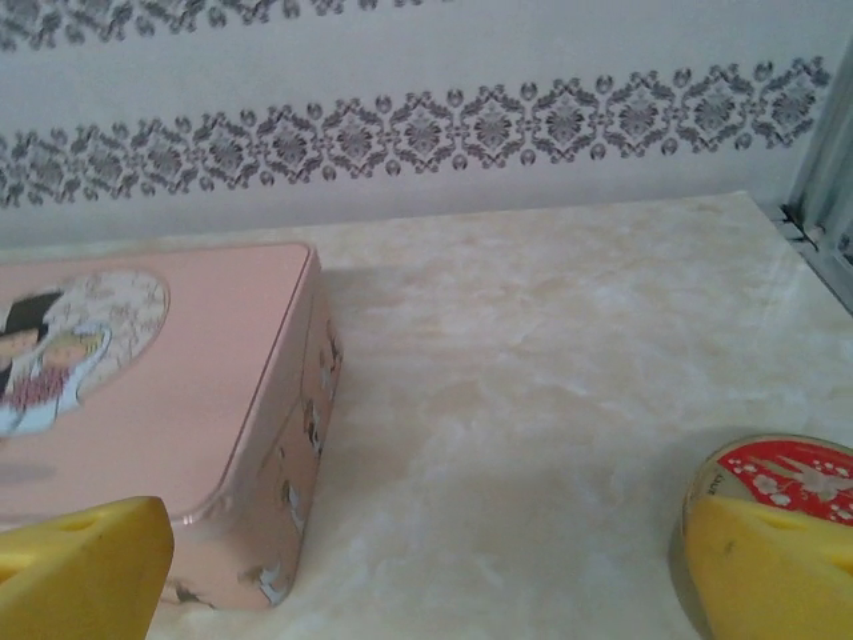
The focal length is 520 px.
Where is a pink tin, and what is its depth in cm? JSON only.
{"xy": [147, 386], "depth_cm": 23.1}
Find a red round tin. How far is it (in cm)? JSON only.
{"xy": [788, 479], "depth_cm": 21.5}
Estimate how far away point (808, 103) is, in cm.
42.6
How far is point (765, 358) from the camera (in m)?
0.318
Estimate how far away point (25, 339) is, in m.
0.265
